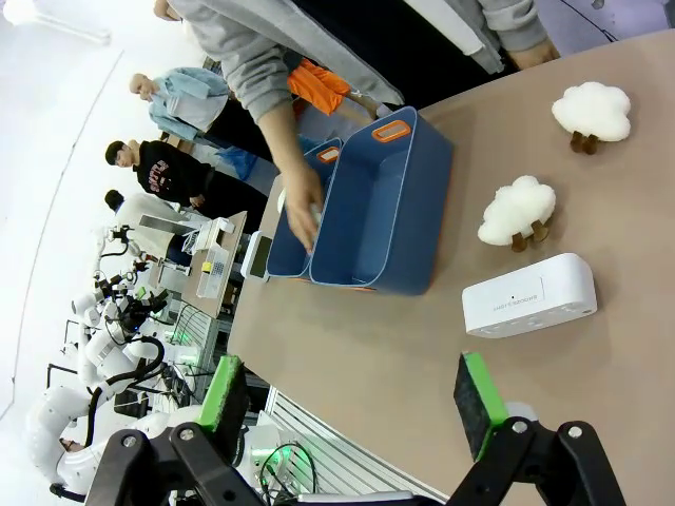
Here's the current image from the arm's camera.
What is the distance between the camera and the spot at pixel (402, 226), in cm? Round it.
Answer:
Its depth is about 49 cm.
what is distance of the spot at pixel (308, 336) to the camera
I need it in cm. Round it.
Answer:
77 cm or so.
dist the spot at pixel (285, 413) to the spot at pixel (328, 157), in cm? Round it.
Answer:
They're about 71 cm apart.
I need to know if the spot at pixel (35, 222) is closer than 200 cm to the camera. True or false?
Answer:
false
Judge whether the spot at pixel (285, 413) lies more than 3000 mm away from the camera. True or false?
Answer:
false
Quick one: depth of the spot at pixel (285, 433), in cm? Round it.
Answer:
Close to 100 cm.
